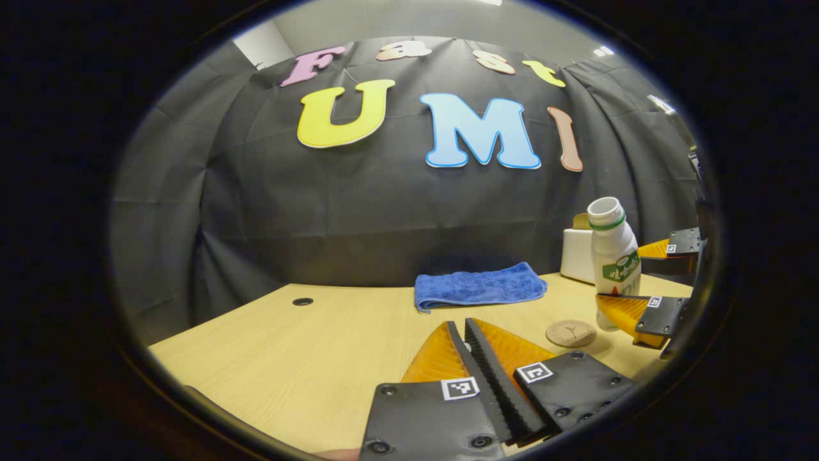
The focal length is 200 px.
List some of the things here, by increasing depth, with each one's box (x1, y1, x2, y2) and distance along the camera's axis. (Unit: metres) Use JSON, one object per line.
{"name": "white box", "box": [560, 229, 594, 284], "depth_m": 0.459}
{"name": "blue towel", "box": [415, 262, 547, 314], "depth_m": 0.465}
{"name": "blue letter M", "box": [420, 93, 541, 169], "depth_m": 0.538}
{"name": "yellow letter U", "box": [297, 79, 395, 149], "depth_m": 0.554}

